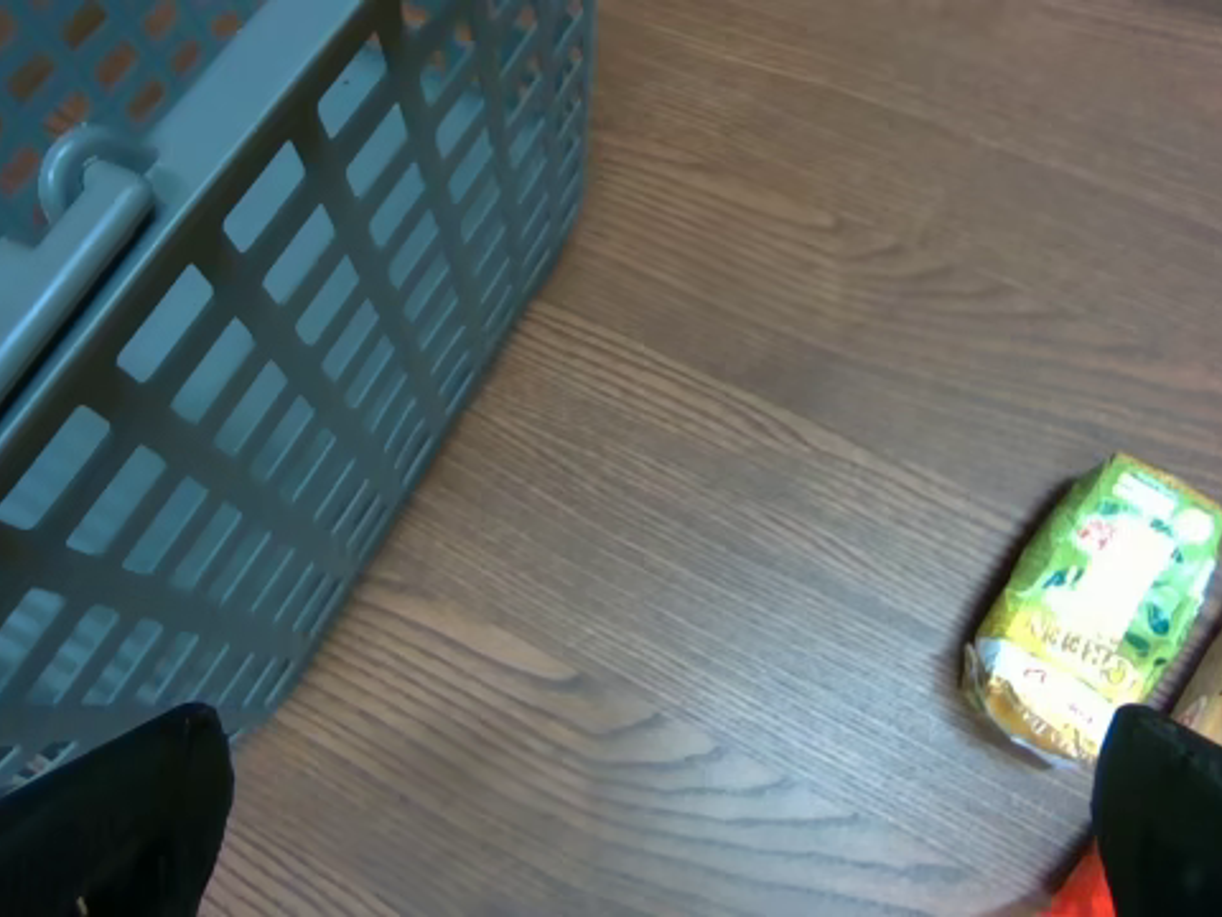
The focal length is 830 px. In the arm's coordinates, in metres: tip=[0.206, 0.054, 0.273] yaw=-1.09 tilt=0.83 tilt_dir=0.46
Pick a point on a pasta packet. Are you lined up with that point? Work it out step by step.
Pasta packet: pixel (1078, 645)
Going straight down, the gripper lands at: (627, 777)
Error right in the image ~ 0.187 m
Error up in the image ~ 0.052 m
Image right, in the arm's axes = (cos(yaw), sin(yaw)) = (cos(-1.09), sin(-1.09)) = (0.462, -0.887)
Image up, in the arm's axes = (-sin(yaw), cos(yaw)) = (0.887, 0.462)
Move = error right * image right + error up * image up = 0.187 * (0.462, -0.887) + 0.052 * (0.887, 0.462) = (0.133, -0.142) m
Goal = tip + move = (0.206, 0.054) + (0.133, -0.142) = (0.339, -0.088) m
Distance to move = sqrt(0.133**2 + (-0.142)**2) = 0.195 m
Lined up (within 0.02 m)? 0.195 >= 0.02, so no
